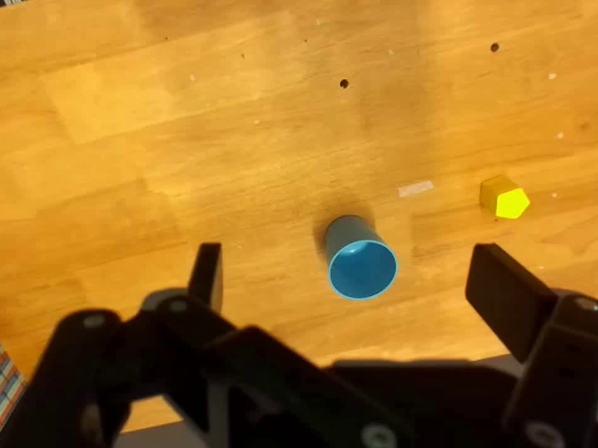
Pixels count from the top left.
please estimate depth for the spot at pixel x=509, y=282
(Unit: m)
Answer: Approximately 0.140 metres.
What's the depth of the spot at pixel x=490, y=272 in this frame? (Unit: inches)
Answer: The spot at pixel x=490, y=272 sits about 5.9 inches away.
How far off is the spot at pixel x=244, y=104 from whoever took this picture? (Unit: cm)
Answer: It's roughly 49.0 centimetres from the lens.
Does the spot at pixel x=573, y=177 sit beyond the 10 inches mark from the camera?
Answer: yes
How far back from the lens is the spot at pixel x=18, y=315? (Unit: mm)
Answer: Roughly 587 millimetres from the viewpoint.
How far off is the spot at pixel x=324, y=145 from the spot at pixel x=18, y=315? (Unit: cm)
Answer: About 45.9 centimetres, straight-line.
